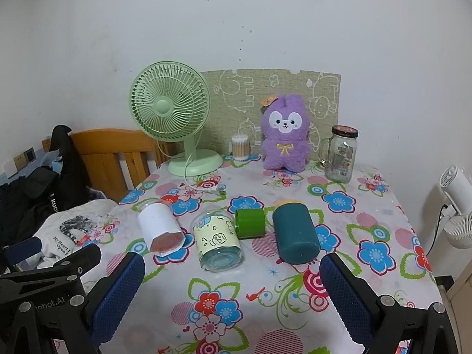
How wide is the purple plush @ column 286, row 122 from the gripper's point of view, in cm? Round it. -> Somewhere near 12 cm.
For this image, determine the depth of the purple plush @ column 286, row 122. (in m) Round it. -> Maybe 0.55 m.
